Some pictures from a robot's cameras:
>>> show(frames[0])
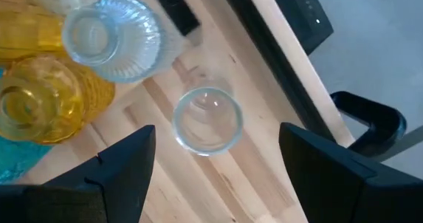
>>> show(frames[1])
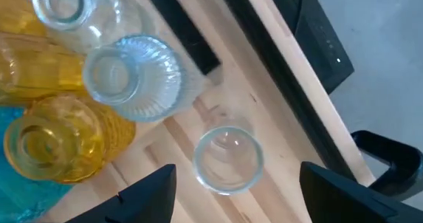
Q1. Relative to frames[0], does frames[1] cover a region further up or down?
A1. Up

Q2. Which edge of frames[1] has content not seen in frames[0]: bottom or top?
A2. Top

